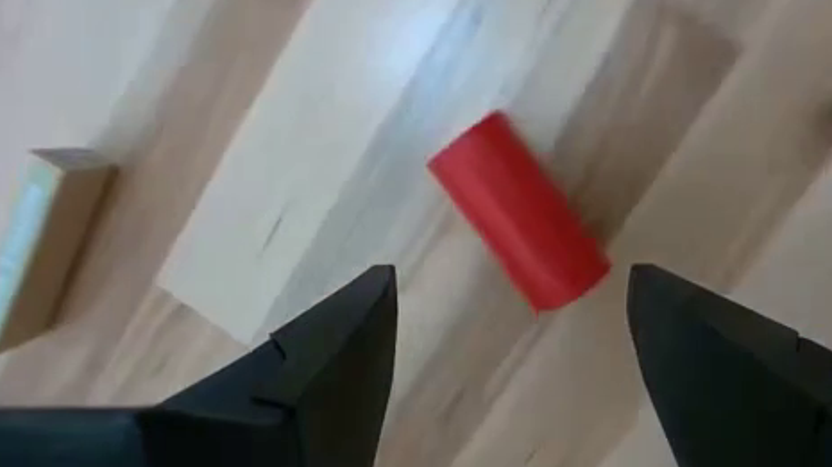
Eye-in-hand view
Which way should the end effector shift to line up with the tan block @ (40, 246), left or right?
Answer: left
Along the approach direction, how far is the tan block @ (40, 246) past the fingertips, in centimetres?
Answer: 8.7 centimetres
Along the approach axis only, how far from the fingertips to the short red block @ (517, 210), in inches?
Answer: 2.5 inches
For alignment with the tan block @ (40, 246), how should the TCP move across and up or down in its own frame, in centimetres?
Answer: 15.8 centimetres to the left, then 3.1 centimetres down
